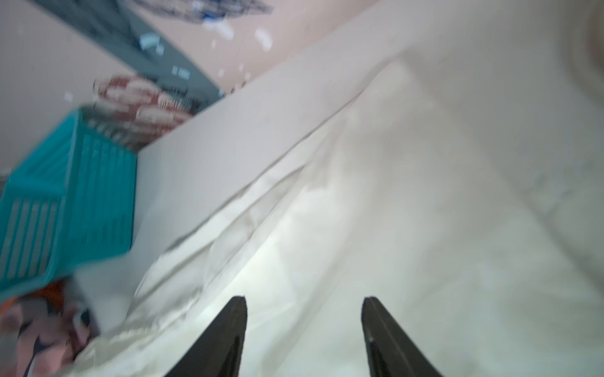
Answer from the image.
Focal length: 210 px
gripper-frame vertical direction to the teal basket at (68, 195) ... down
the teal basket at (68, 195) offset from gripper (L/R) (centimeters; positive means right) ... -34.0
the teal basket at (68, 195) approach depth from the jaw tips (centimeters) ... 20.1
